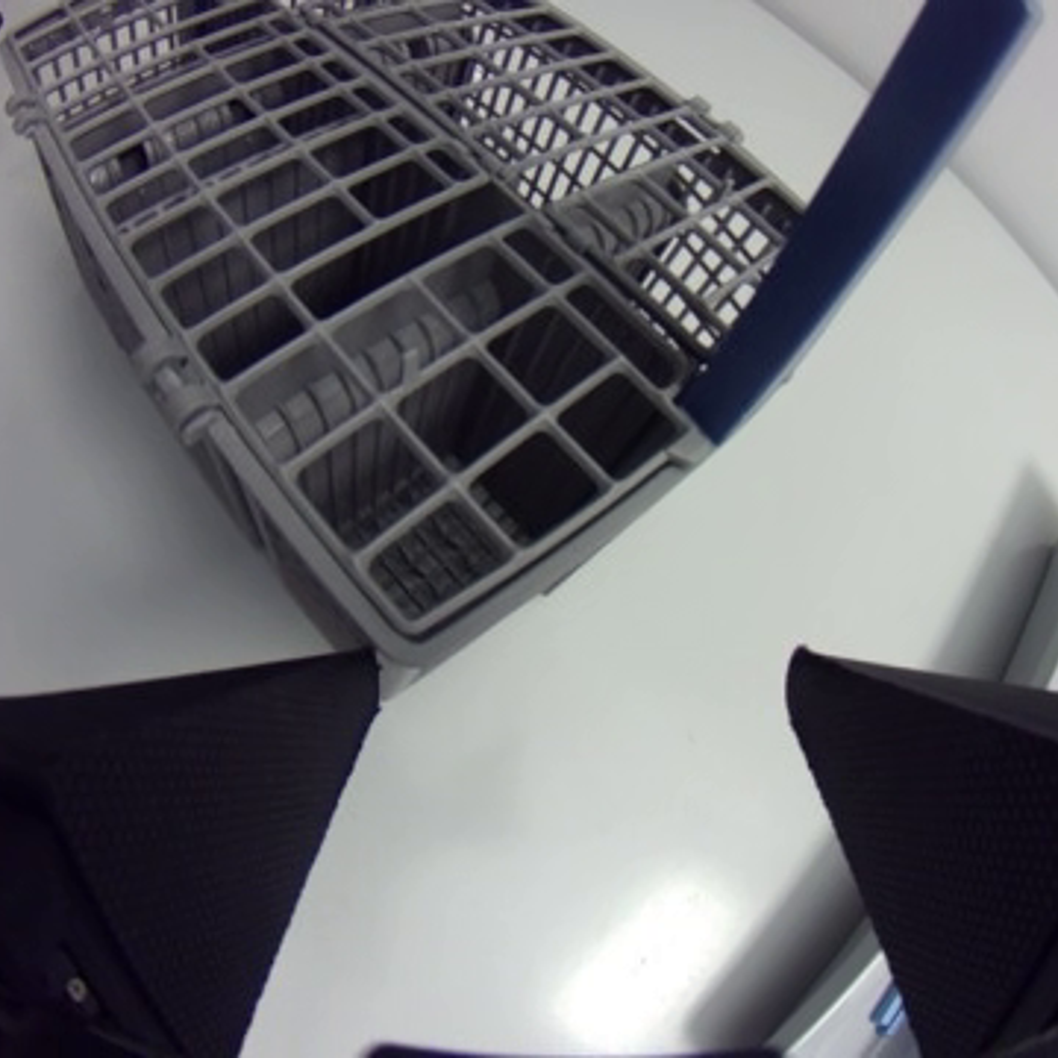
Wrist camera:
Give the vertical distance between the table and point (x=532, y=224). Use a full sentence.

Measured up from the table, point (x=532, y=224) is at 0.121 meters.

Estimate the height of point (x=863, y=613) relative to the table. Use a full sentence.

Measured up from the table, point (x=863, y=613) is at 0.000 meters.

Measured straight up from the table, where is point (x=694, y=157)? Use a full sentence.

Point (x=694, y=157) is 0.121 meters above the table.

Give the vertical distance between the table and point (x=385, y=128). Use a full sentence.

Point (x=385, y=128) is 0.118 meters above the table.

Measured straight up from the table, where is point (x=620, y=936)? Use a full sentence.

Measured up from the table, point (x=620, y=936) is at 0.000 meters.

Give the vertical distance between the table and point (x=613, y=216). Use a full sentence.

Point (x=613, y=216) is 0.120 meters above the table.

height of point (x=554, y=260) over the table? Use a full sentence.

Point (x=554, y=260) is 0.119 meters above the table.

